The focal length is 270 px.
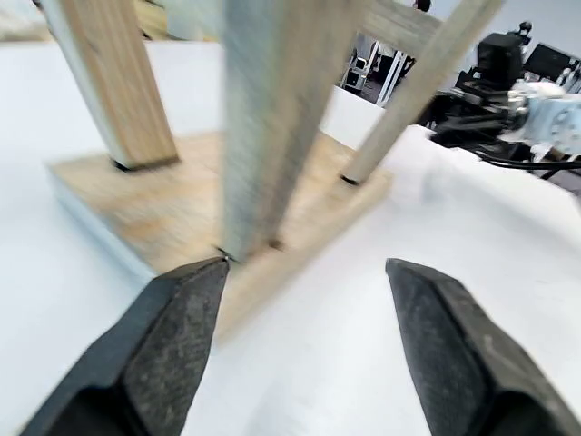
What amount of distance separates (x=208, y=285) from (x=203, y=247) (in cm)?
7.9

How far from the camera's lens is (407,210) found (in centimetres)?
29.9

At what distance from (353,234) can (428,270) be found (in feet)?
0.539

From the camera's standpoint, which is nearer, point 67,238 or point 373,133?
point 67,238

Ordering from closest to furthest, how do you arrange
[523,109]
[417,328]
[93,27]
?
[417,328] → [93,27] → [523,109]

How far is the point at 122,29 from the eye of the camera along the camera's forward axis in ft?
0.473

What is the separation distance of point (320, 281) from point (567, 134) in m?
0.347

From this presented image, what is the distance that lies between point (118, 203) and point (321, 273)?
13.6cm

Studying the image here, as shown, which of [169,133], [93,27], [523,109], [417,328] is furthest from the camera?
[523,109]

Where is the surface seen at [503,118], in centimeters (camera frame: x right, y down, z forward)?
(21.5, -12.7, 28.9)

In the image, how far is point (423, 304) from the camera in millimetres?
71

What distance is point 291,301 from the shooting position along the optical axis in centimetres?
17.3

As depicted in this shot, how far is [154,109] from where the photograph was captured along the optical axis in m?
0.179

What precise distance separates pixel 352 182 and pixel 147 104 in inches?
6.71

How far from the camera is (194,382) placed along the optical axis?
7.3 centimetres

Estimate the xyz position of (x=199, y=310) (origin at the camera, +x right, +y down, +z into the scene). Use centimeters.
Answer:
(-2.8, 2.0, 7.6)

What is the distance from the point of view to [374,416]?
137 mm

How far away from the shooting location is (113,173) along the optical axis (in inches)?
7.13

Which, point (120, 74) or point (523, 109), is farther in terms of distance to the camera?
point (523, 109)

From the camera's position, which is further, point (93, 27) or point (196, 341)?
point (93, 27)

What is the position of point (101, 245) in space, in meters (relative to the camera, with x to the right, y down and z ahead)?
(-0.119, 0.004, 0.166)

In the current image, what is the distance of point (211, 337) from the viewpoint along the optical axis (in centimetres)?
8.4

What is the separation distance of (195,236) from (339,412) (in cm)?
12.0
